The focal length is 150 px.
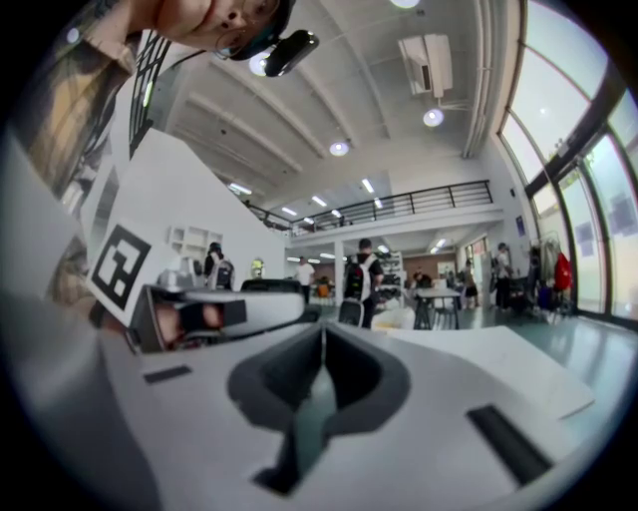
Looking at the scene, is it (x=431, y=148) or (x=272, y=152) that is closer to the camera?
(x=431, y=148)

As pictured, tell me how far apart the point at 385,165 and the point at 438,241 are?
3479 mm

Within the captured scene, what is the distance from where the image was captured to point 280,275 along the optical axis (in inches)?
161.10

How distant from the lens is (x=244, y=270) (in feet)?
9.926

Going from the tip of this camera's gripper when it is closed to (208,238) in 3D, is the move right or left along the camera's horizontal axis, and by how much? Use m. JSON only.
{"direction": "left", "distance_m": 2.122}

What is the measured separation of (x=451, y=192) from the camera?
3412mm

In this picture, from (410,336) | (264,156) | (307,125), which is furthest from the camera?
(264,156)

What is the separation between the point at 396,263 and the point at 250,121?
6.766 m

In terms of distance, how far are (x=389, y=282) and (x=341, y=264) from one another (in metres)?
1.636

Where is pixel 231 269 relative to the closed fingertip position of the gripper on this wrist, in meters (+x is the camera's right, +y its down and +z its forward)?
(-1.039, 0.151, 1.440)

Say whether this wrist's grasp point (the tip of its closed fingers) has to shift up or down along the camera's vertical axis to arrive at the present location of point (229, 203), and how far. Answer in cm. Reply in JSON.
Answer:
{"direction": "up", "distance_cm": 111.1}

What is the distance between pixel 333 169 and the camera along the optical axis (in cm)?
588.6

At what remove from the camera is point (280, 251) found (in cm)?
419.9

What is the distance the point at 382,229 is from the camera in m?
4.341

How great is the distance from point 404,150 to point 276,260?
5642mm

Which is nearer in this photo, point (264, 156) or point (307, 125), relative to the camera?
point (307, 125)

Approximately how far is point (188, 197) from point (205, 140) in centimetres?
440.9

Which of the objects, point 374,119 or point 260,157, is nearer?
point 374,119

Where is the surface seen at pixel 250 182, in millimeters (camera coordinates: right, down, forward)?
(-3874, -3708, 7093)

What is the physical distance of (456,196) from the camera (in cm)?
333.1

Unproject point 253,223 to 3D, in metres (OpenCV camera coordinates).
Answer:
(-1.704, -0.705, 3.424)

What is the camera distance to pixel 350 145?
17.100 ft

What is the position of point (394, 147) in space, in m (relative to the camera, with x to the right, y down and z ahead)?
(2.552, -3.799, 4.503)

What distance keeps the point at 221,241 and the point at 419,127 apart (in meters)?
6.549

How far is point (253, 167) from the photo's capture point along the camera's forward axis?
5.881 metres

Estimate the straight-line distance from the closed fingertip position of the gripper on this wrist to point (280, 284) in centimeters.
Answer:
60.1

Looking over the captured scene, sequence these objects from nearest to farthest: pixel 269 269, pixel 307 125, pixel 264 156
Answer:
pixel 269 269 < pixel 307 125 < pixel 264 156
